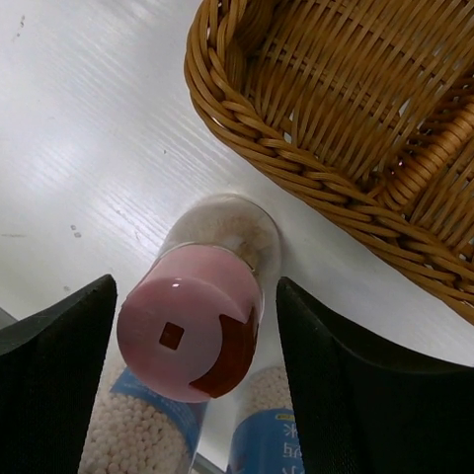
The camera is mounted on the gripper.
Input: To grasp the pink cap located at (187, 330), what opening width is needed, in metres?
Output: 0.045 m
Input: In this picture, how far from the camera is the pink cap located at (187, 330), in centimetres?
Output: 12.4 cm
